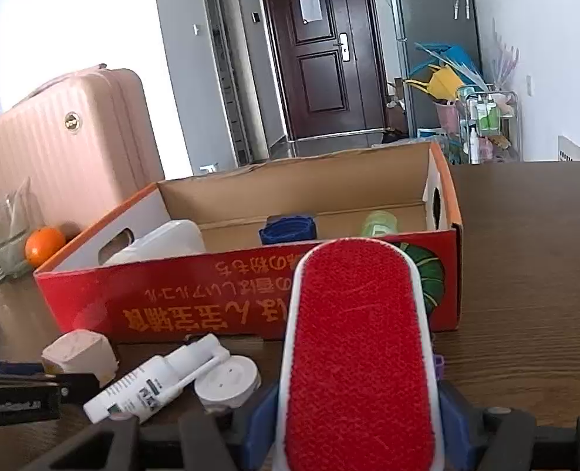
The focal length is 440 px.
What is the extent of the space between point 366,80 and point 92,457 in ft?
15.812

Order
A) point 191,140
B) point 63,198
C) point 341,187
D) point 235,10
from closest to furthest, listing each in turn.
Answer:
point 341,187, point 63,198, point 191,140, point 235,10

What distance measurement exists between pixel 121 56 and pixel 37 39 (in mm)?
880

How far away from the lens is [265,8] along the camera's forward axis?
172.77 inches

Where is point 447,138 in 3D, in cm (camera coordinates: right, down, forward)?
(92.8, -60.7, 247.4)

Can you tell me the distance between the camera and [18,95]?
295.3 centimetres

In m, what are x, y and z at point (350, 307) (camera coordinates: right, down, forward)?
(0.021, 0.024, 0.147)

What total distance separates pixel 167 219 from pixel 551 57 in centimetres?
140.3

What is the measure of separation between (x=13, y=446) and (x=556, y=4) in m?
1.617

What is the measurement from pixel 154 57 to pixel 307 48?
230.9 cm

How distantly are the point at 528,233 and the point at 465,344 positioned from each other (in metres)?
0.170

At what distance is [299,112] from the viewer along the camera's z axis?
4.823 metres

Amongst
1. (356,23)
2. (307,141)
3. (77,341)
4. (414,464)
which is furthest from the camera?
(307,141)

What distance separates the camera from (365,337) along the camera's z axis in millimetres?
135

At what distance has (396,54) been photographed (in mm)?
4277

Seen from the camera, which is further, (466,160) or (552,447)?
(466,160)

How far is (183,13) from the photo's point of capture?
2854 millimetres

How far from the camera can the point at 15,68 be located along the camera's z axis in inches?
112.62

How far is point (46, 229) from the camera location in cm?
55.5

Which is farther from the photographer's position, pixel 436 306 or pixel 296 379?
pixel 436 306

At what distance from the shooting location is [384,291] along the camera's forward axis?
15.1 centimetres

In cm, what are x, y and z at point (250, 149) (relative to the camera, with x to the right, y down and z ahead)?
(-38.6, -82.9, 414.8)

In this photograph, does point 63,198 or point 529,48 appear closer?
point 63,198
